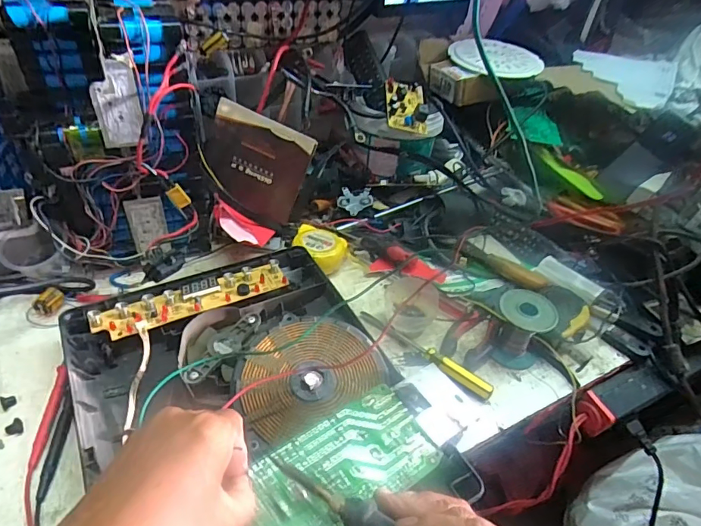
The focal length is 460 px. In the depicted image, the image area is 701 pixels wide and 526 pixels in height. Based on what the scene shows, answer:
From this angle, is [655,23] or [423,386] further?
[655,23]

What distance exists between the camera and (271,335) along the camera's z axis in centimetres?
45.2

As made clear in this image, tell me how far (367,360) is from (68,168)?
35.4cm

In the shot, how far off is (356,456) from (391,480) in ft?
0.103

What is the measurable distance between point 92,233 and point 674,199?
29.19 inches

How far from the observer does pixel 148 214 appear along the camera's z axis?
20.62 inches

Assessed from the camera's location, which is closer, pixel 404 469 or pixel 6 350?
pixel 404 469

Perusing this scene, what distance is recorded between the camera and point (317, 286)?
20.96 inches

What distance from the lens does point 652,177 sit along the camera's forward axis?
0.606 metres

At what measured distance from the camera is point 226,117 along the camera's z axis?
0.599 meters

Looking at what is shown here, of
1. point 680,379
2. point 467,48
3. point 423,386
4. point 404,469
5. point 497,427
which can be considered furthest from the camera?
point 467,48

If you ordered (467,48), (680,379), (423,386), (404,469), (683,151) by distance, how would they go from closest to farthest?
(404,469)
(423,386)
(680,379)
(683,151)
(467,48)

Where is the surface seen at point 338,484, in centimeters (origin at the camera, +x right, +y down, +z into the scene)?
(-0.9, 16.6, 34.3)

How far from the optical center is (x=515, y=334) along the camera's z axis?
51.3 cm

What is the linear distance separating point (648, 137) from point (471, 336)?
1.243ft

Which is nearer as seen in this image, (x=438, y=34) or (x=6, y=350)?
(x=6, y=350)

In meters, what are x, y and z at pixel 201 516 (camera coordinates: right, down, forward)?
(-0.082, 0.139, 0.251)

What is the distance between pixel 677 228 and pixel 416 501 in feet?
1.589

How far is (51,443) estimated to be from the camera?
1.322ft

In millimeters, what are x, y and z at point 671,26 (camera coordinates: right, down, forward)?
(502, -370, 724)

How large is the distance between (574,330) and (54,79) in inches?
23.18

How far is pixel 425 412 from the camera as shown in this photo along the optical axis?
15.20 inches

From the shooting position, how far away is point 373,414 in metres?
0.384
